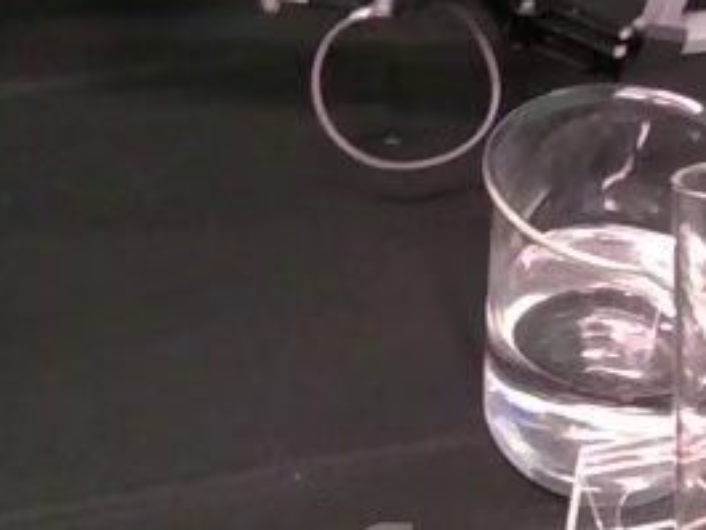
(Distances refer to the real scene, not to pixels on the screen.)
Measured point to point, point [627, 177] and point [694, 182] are 16 centimeters apart.
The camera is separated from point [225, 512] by 38 centimeters.
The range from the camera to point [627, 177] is 36 centimeters.
